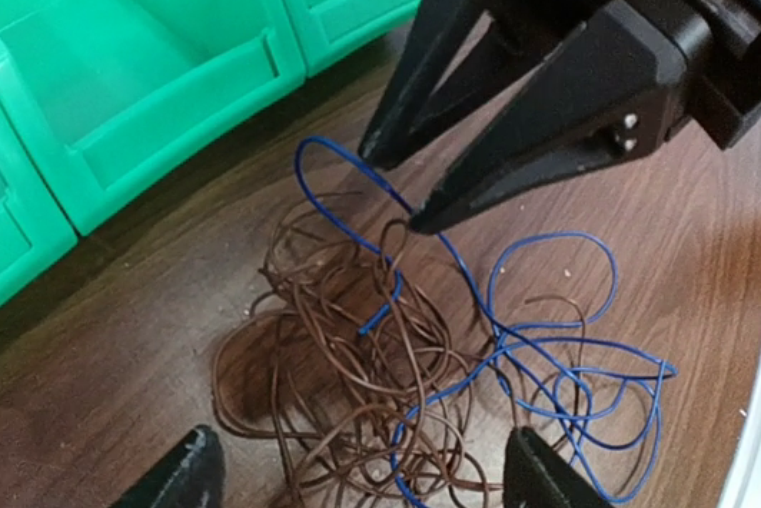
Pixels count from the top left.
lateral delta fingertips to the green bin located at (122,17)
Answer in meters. The left/right gap between the gripper fingers and the green bin located at (122,17) measures 0.139 m left.
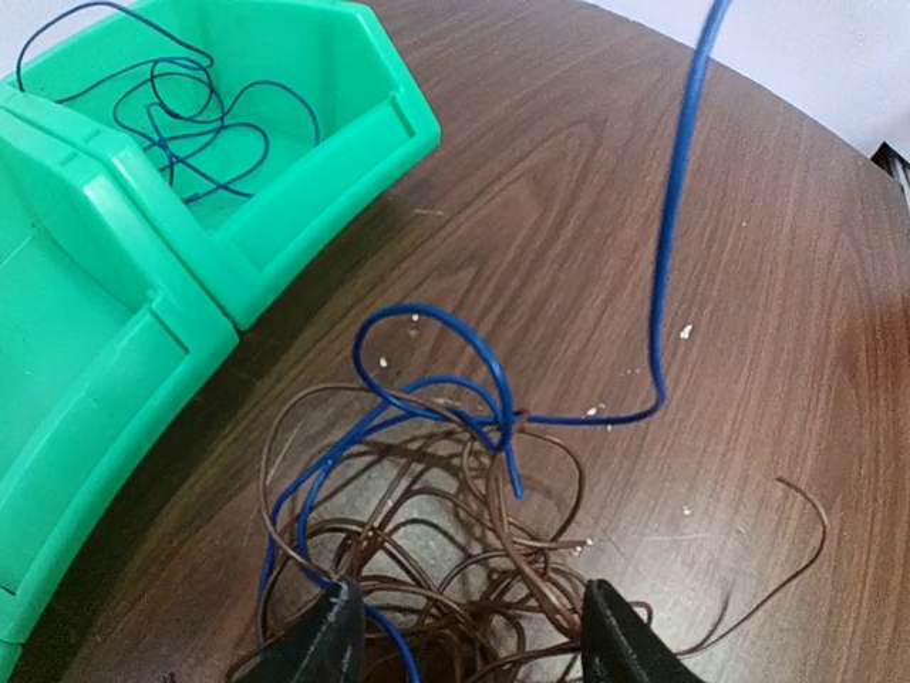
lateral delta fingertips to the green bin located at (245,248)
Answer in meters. The left/right gap between the gripper fingers and the green bin located at (245,248) measures 0.068 m left.
